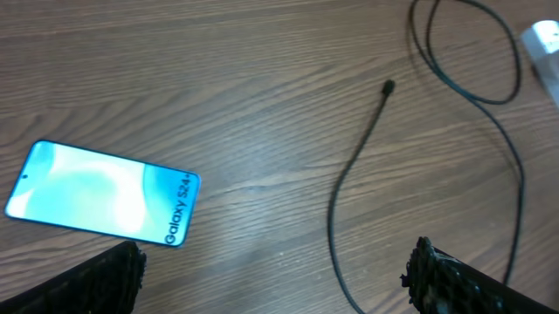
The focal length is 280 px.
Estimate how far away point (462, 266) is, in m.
0.076
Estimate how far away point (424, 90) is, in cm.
40.0
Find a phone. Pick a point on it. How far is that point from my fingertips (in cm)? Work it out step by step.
Where the fingertips would meet: pixel (277, 258), depth ≈ 9.5 cm
Phone: pixel (86, 190), depth ≈ 26.6 cm
Forward = object depth - fingertip depth = 26.6 - 9.5 = 17.1 cm
Right of the fingertips ≈ -18.3 cm
Down from the fingertips ≈ -0.3 cm
Total distance = √(forward² + right² + down²) = √(17.1² + (-18.3)² + (-0.3)²) = 25.0 cm
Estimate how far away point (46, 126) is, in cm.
28.1
